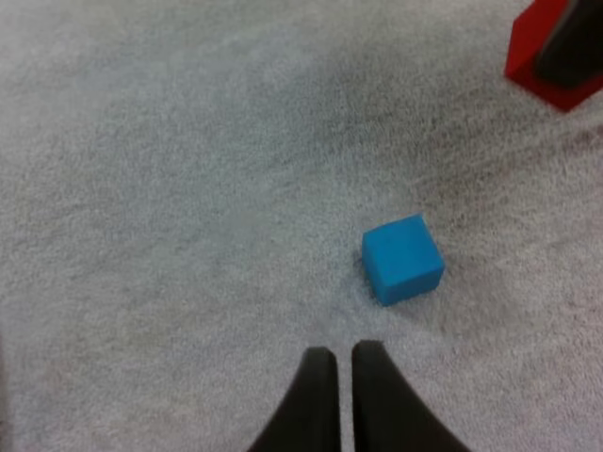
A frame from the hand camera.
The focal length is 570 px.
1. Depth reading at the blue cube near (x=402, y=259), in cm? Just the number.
32.4
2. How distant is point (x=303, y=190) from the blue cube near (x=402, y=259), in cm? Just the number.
10.6
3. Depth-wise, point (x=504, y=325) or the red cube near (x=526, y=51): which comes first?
red cube near (x=526, y=51)
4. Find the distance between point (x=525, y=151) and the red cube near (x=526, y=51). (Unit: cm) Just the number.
16.2
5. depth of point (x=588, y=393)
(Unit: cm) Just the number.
32.1
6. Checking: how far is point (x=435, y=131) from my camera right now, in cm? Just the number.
40.6
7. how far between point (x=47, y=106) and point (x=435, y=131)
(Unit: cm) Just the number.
30.3
